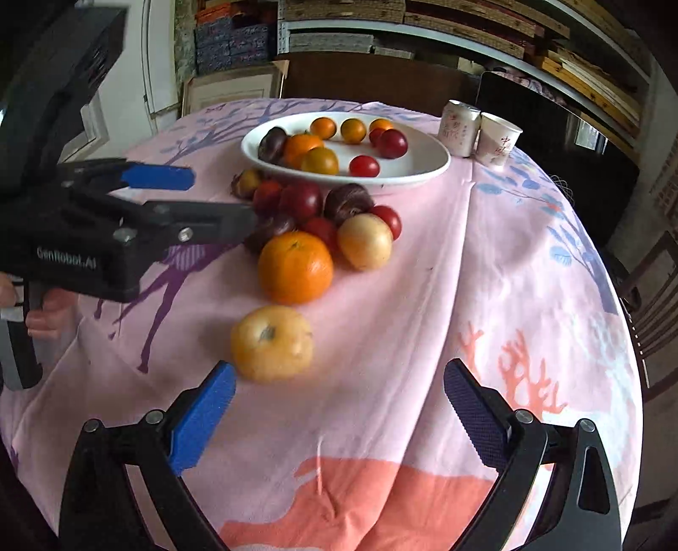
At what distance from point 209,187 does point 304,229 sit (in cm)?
15.8

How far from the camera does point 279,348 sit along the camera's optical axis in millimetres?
122

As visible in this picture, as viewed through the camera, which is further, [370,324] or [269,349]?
[370,324]

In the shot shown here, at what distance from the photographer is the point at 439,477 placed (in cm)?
10.3

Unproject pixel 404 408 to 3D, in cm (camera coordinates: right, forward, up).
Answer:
(3.4, 12.7, -6.4)

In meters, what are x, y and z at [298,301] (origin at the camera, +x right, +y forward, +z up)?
(-0.026, 0.155, -0.007)

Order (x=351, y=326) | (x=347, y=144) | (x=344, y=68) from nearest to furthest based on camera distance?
(x=351, y=326), (x=347, y=144), (x=344, y=68)

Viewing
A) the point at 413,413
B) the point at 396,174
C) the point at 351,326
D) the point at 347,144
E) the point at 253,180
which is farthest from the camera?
the point at 347,144

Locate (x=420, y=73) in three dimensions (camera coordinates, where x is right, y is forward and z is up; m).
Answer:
(0.332, 0.778, 0.907)

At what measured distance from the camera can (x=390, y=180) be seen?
20.7 centimetres

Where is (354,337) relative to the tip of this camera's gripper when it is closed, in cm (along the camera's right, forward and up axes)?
(0.7, 2.5, 0.7)

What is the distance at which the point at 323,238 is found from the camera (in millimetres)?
180

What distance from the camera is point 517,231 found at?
231mm

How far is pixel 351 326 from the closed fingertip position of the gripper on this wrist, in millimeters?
34

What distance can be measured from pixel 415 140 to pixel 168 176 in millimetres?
319

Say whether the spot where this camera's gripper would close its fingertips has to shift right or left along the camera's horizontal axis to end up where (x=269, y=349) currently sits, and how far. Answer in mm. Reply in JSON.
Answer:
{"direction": "left", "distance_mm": 36}

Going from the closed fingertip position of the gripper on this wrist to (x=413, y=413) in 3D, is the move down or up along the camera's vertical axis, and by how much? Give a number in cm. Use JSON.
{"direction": "down", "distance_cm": 3.0}

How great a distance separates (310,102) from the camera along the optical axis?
49.0cm

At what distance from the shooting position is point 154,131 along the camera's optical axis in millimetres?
979

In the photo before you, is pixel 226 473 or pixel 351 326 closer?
pixel 226 473

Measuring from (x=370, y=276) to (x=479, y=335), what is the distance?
3.44 inches

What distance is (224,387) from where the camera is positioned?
0.317 feet

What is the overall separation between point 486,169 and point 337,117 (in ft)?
0.82

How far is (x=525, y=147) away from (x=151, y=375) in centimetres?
128.1

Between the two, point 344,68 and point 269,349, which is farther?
point 344,68

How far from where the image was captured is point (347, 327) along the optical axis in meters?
0.16

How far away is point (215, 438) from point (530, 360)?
0.21m
